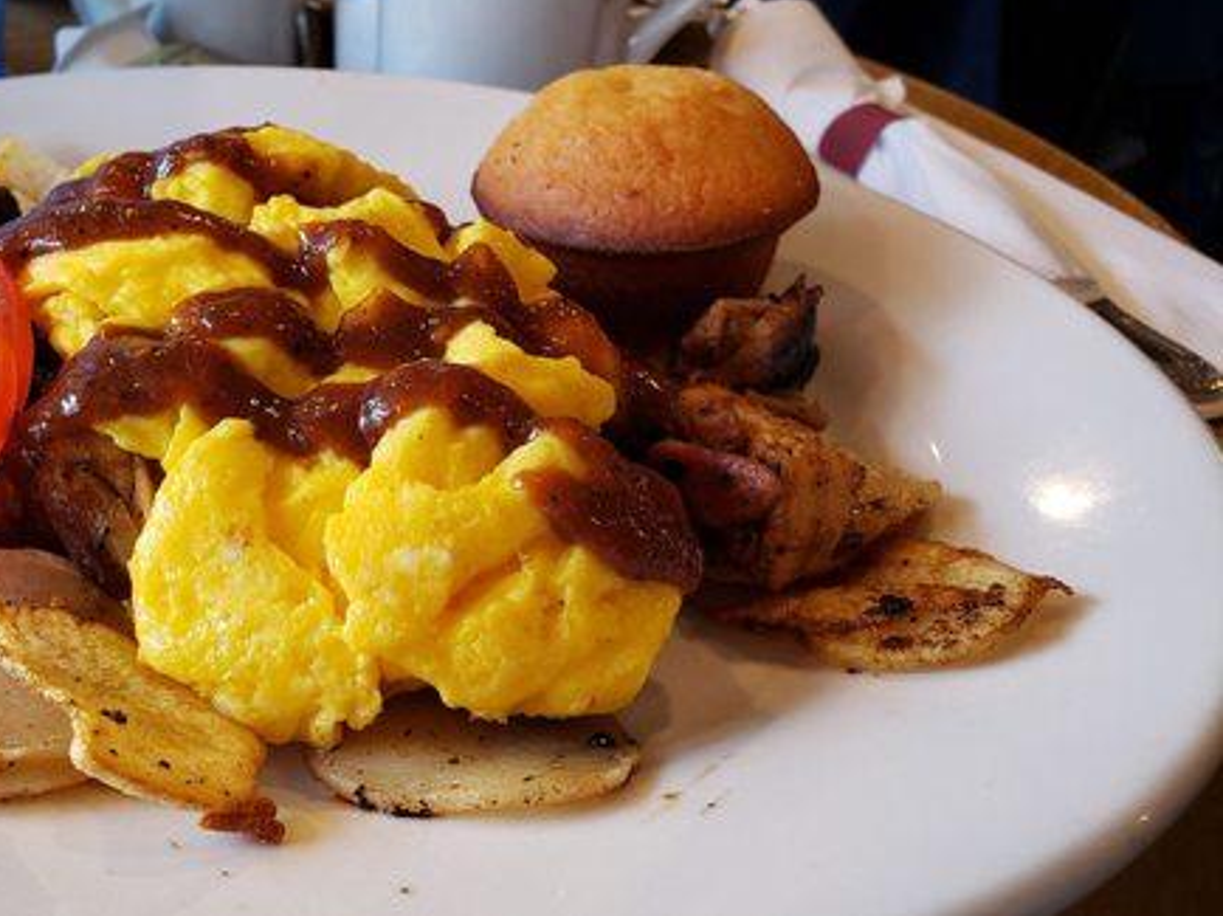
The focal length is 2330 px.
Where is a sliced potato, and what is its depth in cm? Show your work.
Position in the image: (905, 607)
Edges: (717, 615), (1069, 590)
Apparent span = √((1069 - 717)² + (615 - 590)²) = 353 px
Real span ≈ 6.4 cm
Distance from the camera = focal length · real span / apparent span = 2330 · 6.4 / 353 = 42.2 cm
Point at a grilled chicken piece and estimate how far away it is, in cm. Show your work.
Position in the image: (804, 500)
Edges: (657, 446), (889, 531)
Apparent span = √((889 - 657)² + (531 - 446)²) = 247 px
Real span ≈ 4.7 cm
Distance from the camera = focal length · real span / apparent span = 2330 · 4.7 / 247 = 44.3 cm
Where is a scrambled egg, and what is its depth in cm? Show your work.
Position in the image: (333, 522)
Edges: (153, 190), (536, 714)
Apparent span = √((536 - 153)² + (714 - 190)²) = 649 px
Real span ≈ 11.2 cm
Distance from the camera = focal length · real span / apparent span = 2330 · 11.2 / 649 = 40.2 cm
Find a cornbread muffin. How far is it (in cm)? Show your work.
Position in the image: (649, 190)
Edges: (477, 173), (815, 204)
Apparent span = √((815 - 477)² + (204 - 173)²) = 339 px
Real span ≈ 7.3 cm
Distance from the camera = focal length · real span / apparent span = 2330 · 7.3 / 339 = 50.2 cm
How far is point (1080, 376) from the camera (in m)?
0.478
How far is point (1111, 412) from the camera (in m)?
0.464
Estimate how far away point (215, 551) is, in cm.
40.3
